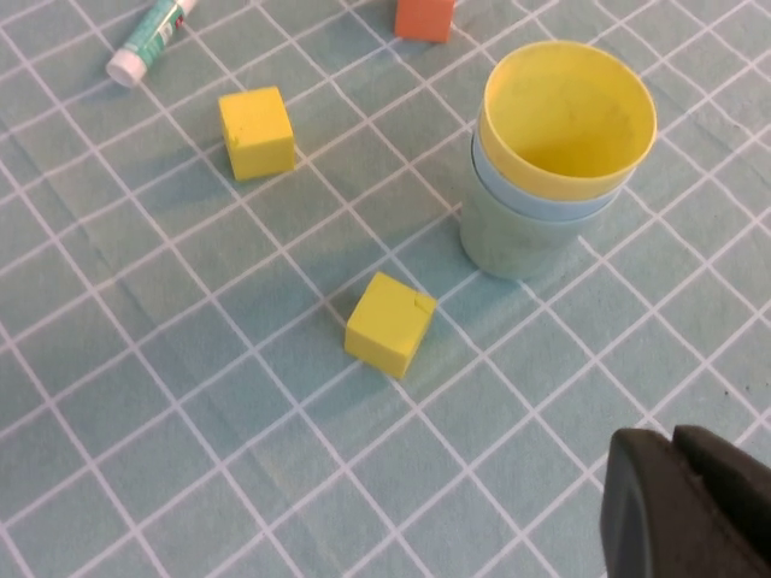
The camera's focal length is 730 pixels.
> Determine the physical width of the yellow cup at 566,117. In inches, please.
3 inches
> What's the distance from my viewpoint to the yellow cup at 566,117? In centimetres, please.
37 centimetres
